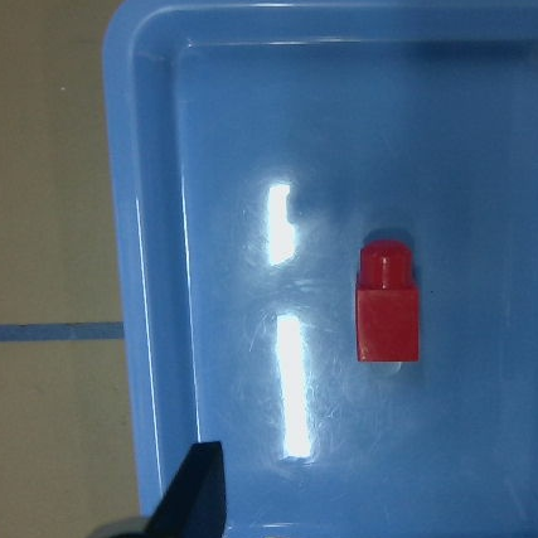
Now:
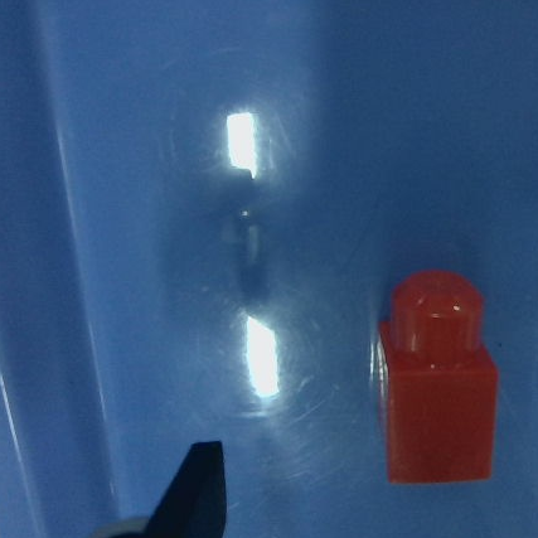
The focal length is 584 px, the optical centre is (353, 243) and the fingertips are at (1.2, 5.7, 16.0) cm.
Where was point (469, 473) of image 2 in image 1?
[405, 356]
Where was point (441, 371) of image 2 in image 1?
[386, 291]
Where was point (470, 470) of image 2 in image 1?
[405, 354]
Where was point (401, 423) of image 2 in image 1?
[364, 322]
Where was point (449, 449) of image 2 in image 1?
[392, 339]
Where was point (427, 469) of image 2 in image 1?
[380, 352]
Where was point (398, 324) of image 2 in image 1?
[363, 268]
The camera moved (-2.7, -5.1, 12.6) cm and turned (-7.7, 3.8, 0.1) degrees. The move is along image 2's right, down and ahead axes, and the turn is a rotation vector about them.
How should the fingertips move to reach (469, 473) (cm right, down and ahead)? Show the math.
Same point in image 1: (405, 356)
Lens distortion: small
Without the rotation = (405, 356) rotated by (7.7, -3.8, -0.1) degrees = (366, 276)
Disparity in y = 276 - 473 = -197 px
Pixels from centre = 276 - 243 = 33 px
Depth = (focal length · move down - pixels from centre · move ahead) / disparity = (584 · (-5.1) - 33 · 12.6) / (-197) = (-2978.4 - 415.8) / (-197) = -3394.2 / (-197) = 17.2 cm
Right of the camera = (x - centre x) · depth / focal length = (469 - 353) · 17.2 / 584 = 3.4 cm
Down from the camera = (y - centre y) · depth / focal length = (473 - 243) · 17.2 / 584 = 6.8 cm
From the fingertips = (right, down, depth) - fingertips = (3.4, 6.8, 17.2) - (1.2, 5.7, 16.0) = (2.2, 1.1, 1.2) cm
Between the fingers? maybe
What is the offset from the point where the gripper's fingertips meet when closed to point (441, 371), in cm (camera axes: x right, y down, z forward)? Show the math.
Same point in image 1: (386, 291)
Lens distortion: small
Without the rotation = (386, 291) rotated by (7.7, -3.8, -0.1) degrees = (347, 212)
Disparity in y = 212 - 371 = -159 px
Pixels from centre = 212 - 243 = -31 px
Depth = (focal length · move down - pixels from centre · move ahead) / disparity = (584 · (-5.1) - (-31) · 12.6) / (-159) = (-2978.4 - (-390.6)) / (-159) = -2587.8 / (-159) = 16.3 cm
Right of the camera = (x - centre x) · depth / focal length = (441 - 353) · 16.3 / 584 = 2.5 cm
Down from the camera = (y - centre y) · depth / focal length = (371 - 243) · 16.3 / 584 = 3.6 cm
From the fingertips = (right, down, depth) - fingertips = (2.5, 3.6, 16.3) - (1.2, 5.7, 16.0) = (1.3, -2.1, 0.3) cm
Between the fingers? no
